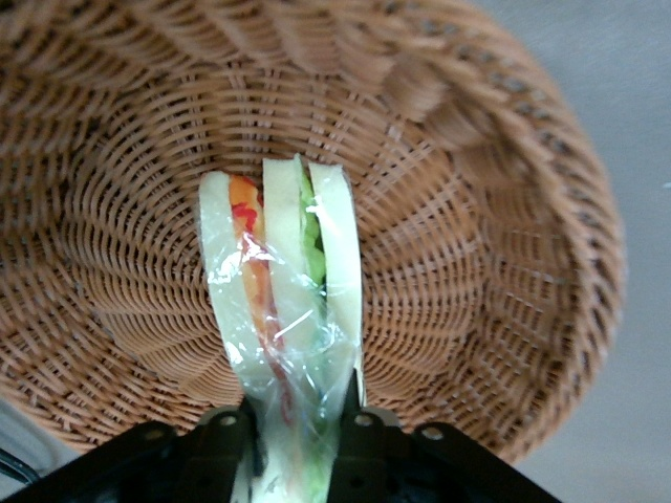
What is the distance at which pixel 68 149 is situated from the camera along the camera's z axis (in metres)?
0.18

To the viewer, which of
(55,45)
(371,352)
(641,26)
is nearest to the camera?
(55,45)

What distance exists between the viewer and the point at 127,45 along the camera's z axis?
13.6 centimetres

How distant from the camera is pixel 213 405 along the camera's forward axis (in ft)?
0.88

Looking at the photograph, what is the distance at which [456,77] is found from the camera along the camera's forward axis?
0.11 meters

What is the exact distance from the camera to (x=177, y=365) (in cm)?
24.5

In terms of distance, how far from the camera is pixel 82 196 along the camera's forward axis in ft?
0.63

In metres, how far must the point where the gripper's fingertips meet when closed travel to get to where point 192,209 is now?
0.10

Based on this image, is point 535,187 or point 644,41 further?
point 644,41

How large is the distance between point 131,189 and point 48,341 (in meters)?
0.10

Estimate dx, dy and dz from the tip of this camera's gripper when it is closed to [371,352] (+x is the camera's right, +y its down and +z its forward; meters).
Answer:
(0.030, 0.000, 0.058)

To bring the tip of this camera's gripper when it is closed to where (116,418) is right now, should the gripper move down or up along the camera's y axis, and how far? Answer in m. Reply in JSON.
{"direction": "down", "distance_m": 0.045}

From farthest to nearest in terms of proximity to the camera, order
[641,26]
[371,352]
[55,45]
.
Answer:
[371,352], [641,26], [55,45]

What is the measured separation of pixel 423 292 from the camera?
7.81 inches

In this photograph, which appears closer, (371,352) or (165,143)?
(165,143)

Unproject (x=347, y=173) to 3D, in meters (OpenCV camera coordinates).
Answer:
(0.004, -0.035, 0.170)

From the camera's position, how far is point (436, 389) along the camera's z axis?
240 millimetres

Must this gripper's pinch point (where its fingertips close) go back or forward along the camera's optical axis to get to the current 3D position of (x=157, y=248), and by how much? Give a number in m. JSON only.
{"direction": "forward", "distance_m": 0.036}

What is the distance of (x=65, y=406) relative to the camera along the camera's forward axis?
22.5 cm

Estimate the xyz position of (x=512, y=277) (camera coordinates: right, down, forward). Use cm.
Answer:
(7.8, 0.9, 18.3)

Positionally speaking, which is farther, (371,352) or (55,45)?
(371,352)

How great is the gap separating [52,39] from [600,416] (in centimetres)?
34.4

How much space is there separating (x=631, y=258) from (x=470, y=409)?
11.2 centimetres

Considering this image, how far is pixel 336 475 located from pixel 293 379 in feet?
0.16

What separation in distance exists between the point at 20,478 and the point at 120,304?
0.27 meters

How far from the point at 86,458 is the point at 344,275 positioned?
0.09 metres

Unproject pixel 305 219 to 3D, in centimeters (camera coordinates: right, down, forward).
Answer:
(-1.1, -1.3, 13.8)
